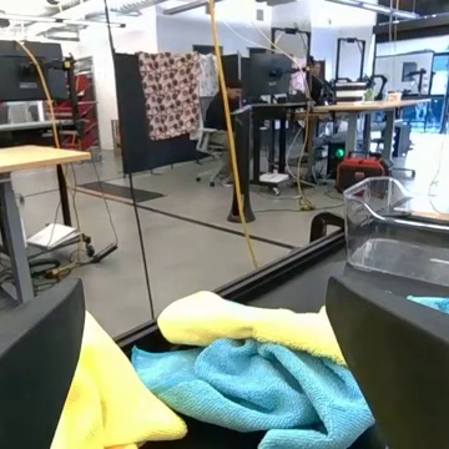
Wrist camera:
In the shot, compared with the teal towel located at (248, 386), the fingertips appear higher.
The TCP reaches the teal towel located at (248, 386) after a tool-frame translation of 5.1 cm to the right, 16.2 cm down and 15.1 cm forward.
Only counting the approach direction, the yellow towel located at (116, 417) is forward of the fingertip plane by 12.5 cm.
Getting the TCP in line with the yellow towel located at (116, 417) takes 4.7 cm to the left and 16.7 cm down.
